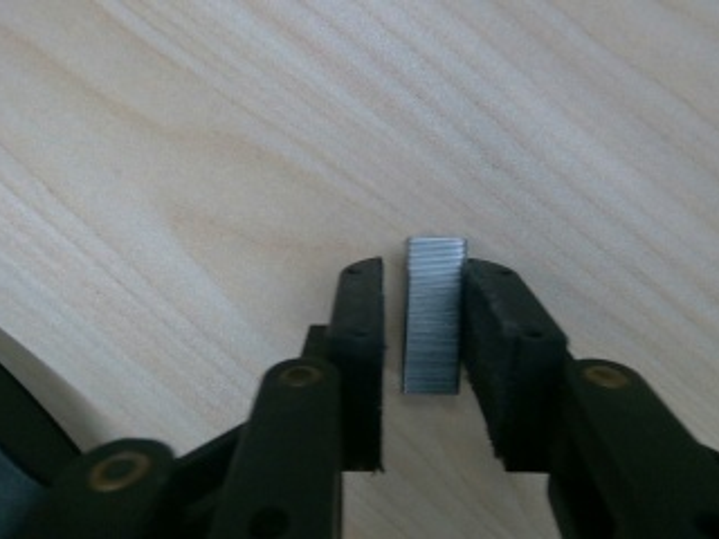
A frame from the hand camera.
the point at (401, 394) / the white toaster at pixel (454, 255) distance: No white toaster in view
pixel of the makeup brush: No makeup brush in this image
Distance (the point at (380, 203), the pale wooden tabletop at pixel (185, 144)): 0.05 m
